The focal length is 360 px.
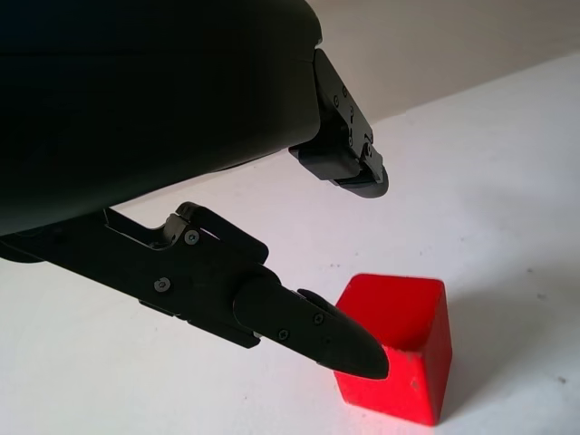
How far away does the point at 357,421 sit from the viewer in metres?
0.18

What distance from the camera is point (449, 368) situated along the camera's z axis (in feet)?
0.61

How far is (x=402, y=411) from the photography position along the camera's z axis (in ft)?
0.55

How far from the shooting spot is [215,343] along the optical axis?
25.7 cm

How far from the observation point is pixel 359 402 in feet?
0.60

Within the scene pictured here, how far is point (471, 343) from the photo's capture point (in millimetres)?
197
